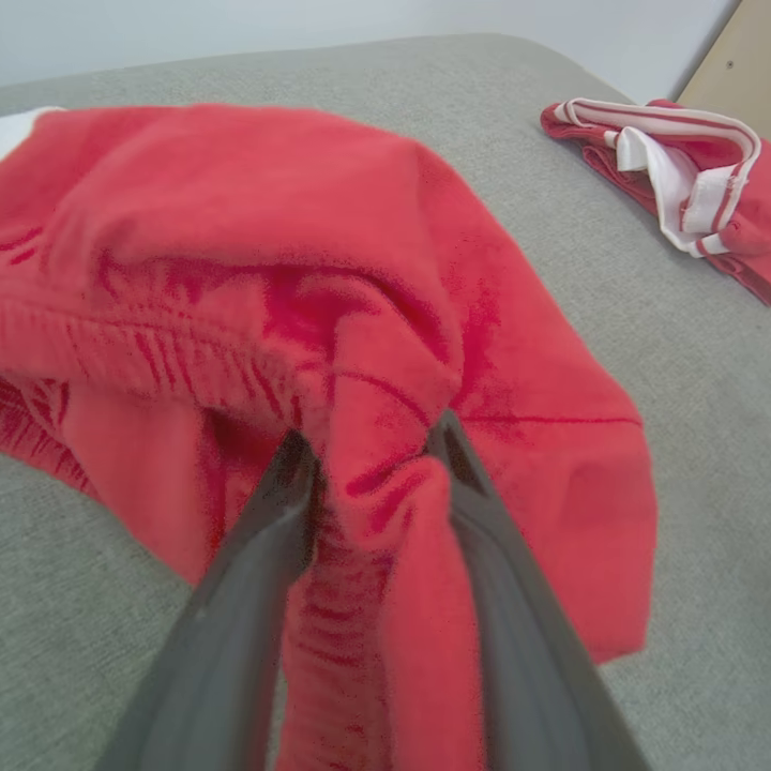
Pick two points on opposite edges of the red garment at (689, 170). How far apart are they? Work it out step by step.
Physical span ~ 6.4 cm
Edges: (658, 215), (727, 118)
Apparent span = sqrt((727 - 658)**2 + (215 - 118)**2) = 119 px
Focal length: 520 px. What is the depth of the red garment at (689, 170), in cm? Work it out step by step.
Depth = focal length * physical span / apparent span = 520 * 6.4 / 119 = 28.0 cm
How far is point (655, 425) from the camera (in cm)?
23.2
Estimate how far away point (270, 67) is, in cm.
32.8
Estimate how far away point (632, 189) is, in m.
0.33
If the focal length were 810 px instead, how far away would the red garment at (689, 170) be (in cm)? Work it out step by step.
Depth = focal length * physical span / apparent span = 810 * 6.4 / 119 = 43.6 cm
